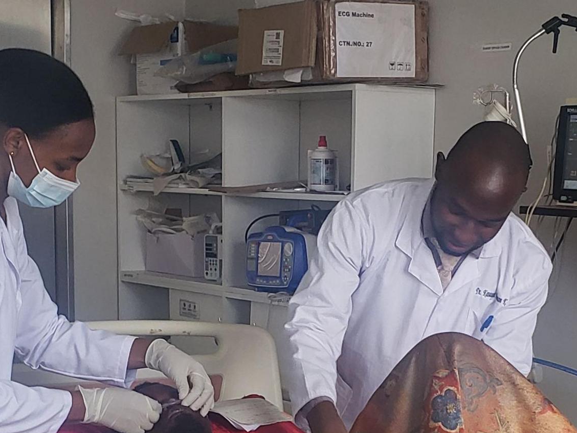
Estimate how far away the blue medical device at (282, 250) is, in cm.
338.3
